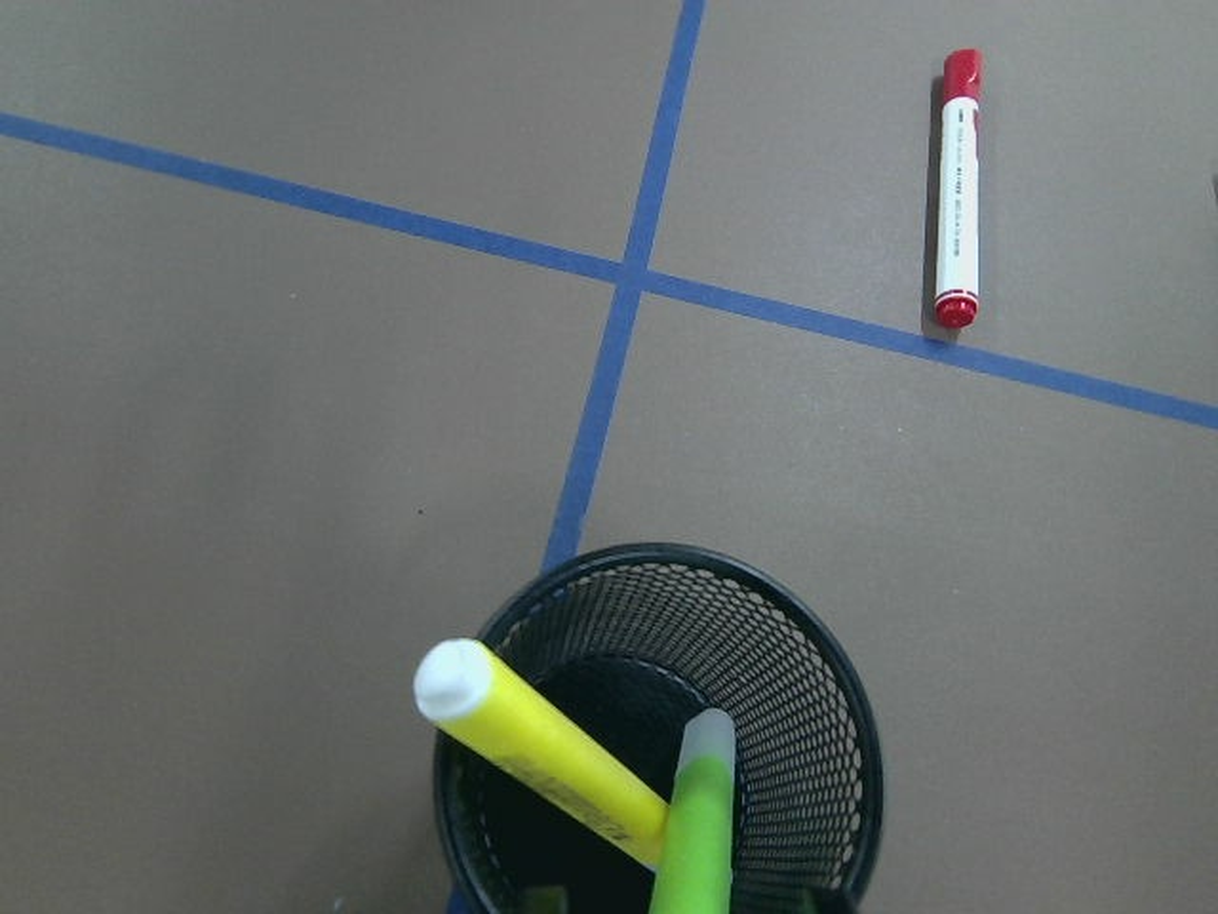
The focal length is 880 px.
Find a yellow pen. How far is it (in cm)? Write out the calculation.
Pixel: (467, 690)
Edges: (524, 781), (572, 721)
Span in pixels = √((572 − 524)² + (781 − 721)²) = 77 px
Actual span ≈ 1.4 cm
Distance = focal length × actual span / span in pixels = 880 × 1.4 / 77 = 16.0 cm
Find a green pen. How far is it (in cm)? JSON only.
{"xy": [695, 857], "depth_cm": 17.4}
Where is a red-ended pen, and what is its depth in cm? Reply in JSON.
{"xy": [958, 296], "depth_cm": 33.6}
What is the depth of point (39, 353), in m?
0.301
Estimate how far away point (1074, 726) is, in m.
0.286
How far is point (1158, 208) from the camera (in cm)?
38.5
